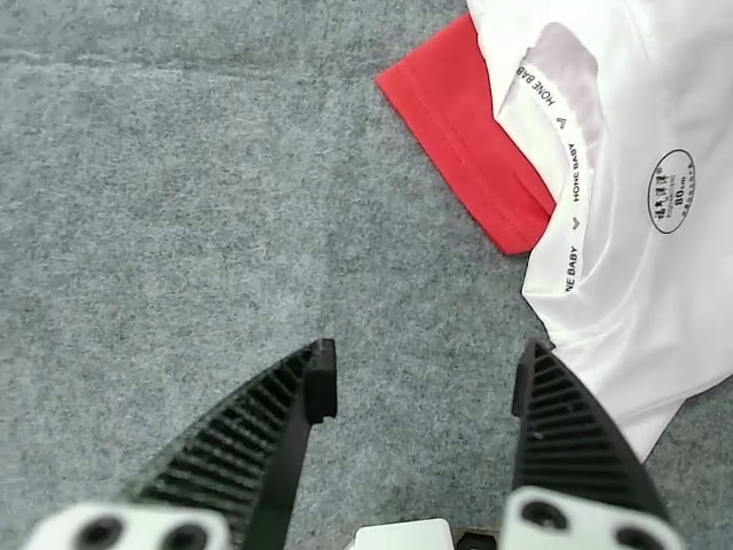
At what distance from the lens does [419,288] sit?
24.4 cm

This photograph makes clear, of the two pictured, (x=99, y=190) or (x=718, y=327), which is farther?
(x=99, y=190)

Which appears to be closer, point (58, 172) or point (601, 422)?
point (601, 422)

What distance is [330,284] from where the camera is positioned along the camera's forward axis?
245 mm

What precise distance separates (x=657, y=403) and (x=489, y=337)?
0.241 feet

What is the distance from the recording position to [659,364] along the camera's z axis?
21.7 centimetres

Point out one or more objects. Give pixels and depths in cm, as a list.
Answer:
- white shirt [676, 298]: 21.8 cm

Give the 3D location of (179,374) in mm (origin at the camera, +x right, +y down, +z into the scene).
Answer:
(-85, 50, 253)

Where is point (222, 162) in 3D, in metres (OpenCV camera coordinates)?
(-0.064, -0.053, 0.255)

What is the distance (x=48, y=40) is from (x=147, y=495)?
0.267m

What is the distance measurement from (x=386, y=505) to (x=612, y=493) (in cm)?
17.6

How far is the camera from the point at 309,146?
0.824 feet

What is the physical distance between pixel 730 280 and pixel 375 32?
0.193m

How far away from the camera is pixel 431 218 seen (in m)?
0.245

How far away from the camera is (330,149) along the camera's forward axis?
0.819ft

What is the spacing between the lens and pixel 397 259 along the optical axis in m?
0.245

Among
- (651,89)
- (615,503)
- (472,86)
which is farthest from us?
(472,86)

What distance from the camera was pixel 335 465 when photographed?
24.0cm
